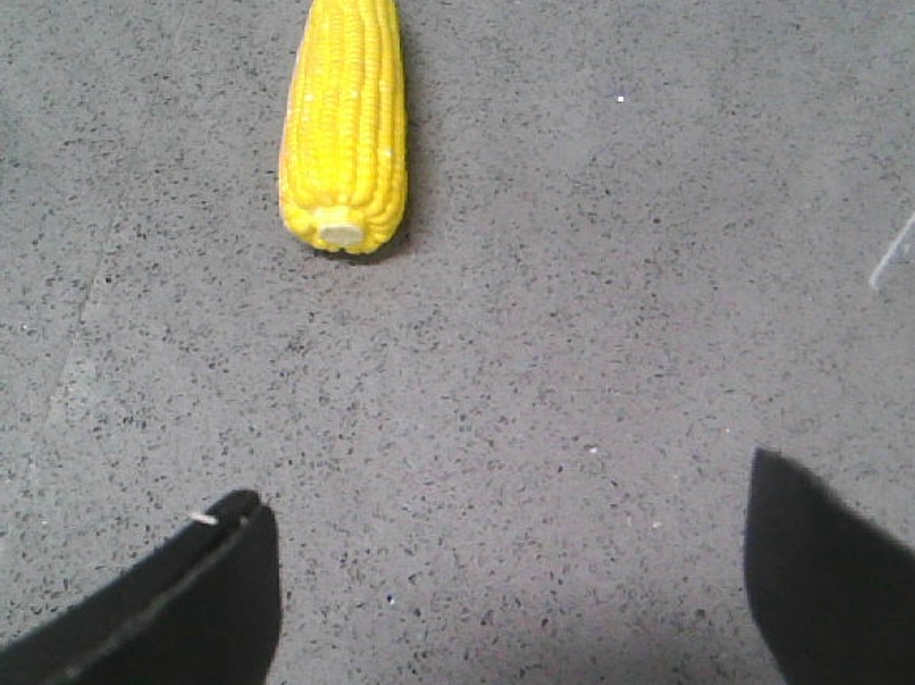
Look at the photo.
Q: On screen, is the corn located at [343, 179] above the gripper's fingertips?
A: yes
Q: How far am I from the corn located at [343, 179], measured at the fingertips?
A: 215mm
